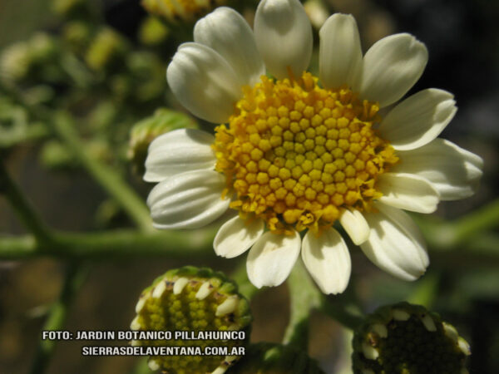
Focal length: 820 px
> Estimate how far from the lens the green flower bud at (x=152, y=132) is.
around 2 in
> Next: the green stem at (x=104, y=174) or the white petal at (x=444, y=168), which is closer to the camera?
the white petal
